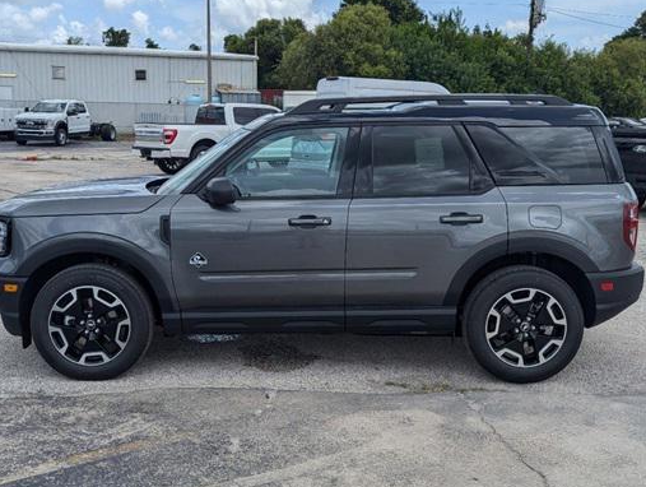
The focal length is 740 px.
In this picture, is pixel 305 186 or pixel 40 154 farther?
pixel 40 154

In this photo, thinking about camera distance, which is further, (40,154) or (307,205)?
(40,154)

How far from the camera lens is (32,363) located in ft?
17.0

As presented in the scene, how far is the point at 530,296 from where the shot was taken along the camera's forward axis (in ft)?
15.7

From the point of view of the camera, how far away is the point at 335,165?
4.82m

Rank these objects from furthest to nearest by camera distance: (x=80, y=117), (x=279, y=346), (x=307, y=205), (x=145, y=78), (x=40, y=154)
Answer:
1. (x=145, y=78)
2. (x=80, y=117)
3. (x=40, y=154)
4. (x=279, y=346)
5. (x=307, y=205)

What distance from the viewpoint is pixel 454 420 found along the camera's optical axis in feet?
14.2

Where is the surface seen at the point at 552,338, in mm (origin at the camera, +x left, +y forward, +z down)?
(-1488, 4829, 615)

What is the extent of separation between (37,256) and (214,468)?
74.3 inches

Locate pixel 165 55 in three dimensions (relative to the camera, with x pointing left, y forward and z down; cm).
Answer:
(898, 4200, -1068)

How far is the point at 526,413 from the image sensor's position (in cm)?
444

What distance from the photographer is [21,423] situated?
166 inches

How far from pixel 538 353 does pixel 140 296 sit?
259 centimetres

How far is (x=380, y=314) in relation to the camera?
481cm

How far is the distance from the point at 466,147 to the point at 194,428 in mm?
2455

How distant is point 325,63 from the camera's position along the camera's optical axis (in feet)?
147

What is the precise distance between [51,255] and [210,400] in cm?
136

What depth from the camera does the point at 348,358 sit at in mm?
5371

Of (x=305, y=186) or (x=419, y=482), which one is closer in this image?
(x=419, y=482)

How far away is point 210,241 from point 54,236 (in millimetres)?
983

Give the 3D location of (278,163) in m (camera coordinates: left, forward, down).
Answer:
(0.29, 4.83, -0.52)

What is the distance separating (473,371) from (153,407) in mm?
2162

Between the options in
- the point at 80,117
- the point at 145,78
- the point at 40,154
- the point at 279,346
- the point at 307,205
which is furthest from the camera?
the point at 145,78
